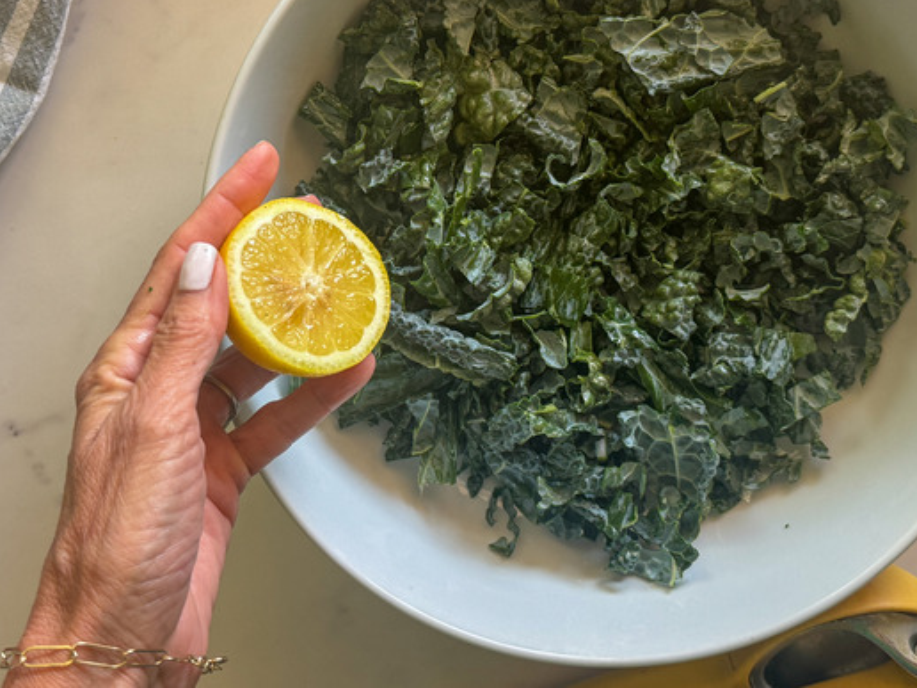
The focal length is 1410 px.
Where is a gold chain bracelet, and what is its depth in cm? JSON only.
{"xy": [102, 658], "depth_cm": 40.1}
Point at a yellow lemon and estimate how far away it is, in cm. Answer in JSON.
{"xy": [304, 288], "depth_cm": 41.4}
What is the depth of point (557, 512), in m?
0.469
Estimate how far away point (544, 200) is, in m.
0.461
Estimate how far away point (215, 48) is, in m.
0.506
